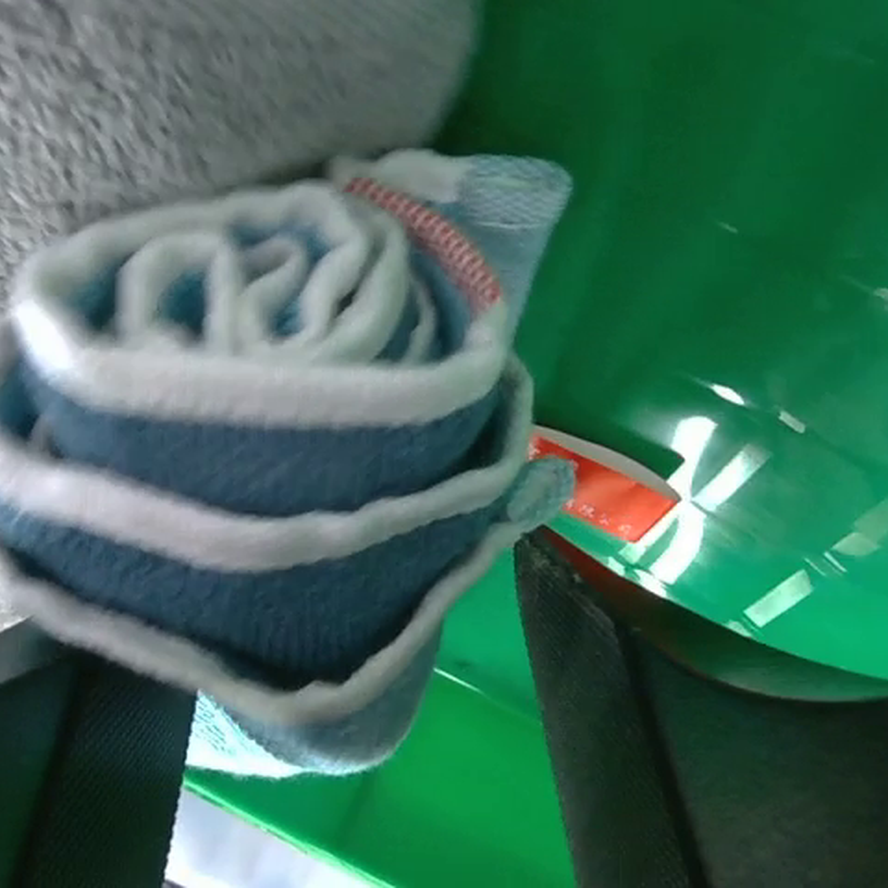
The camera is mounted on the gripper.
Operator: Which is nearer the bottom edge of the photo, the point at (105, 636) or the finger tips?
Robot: The point at (105, 636).
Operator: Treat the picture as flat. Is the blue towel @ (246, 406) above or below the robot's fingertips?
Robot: Above.
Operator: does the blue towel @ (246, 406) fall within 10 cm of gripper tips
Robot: Yep.
